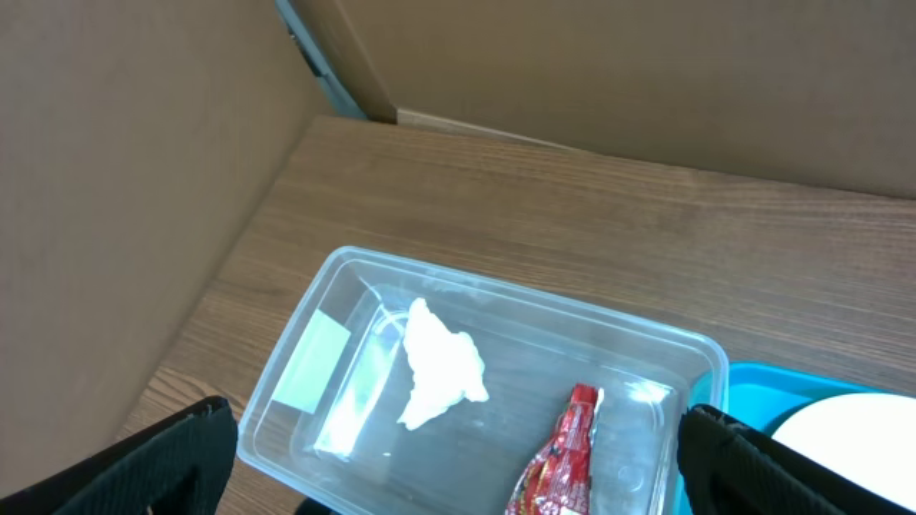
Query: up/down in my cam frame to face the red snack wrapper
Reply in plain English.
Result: To point straight at the red snack wrapper, the robot's hand shifts in its camera picture down.
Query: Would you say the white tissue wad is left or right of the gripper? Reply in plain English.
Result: To bring the tool in line with the white tissue wad, nudge it left.
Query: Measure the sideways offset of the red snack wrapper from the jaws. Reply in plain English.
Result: The off-center distance of the red snack wrapper from the gripper centerline is 69mm to the right.
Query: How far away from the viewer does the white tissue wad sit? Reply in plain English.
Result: The depth at the white tissue wad is 393mm.
